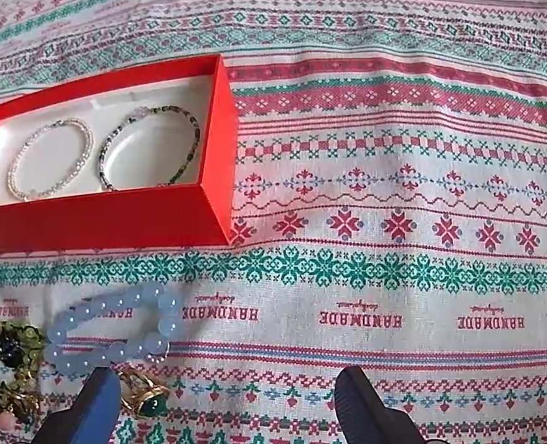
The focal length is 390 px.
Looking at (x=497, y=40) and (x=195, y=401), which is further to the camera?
(x=497, y=40)

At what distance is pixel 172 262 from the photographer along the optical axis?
0.681ft

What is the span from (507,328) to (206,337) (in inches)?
6.30

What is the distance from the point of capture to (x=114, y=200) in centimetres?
17.2

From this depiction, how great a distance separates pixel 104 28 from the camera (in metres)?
0.306

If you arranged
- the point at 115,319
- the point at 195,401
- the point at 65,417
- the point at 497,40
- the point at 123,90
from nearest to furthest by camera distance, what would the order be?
the point at 65,417 < the point at 195,401 < the point at 115,319 < the point at 123,90 < the point at 497,40

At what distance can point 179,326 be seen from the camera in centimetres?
19.2

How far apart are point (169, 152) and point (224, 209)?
0.043 m

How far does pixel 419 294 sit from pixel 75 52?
0.333 metres

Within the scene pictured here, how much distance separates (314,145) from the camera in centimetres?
23.9

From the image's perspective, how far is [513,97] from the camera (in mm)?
245

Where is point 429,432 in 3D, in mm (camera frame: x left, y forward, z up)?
(-78, 158, -97)

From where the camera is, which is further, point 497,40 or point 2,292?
point 497,40

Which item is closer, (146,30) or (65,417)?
(65,417)

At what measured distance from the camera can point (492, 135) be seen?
0.232 m

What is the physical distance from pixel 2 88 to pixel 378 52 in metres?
0.329

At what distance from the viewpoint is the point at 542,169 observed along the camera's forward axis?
21.9 cm

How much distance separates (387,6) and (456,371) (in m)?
0.300

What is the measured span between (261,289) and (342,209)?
6.1 cm

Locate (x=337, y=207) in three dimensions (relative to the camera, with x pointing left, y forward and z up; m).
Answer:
(-0.035, 0.211, 0.008)

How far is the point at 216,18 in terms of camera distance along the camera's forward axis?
0.979 feet

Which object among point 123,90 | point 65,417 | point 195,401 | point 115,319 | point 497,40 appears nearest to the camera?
point 65,417

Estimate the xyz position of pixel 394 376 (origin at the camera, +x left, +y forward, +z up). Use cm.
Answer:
(-6.1, 17.4, -7.3)
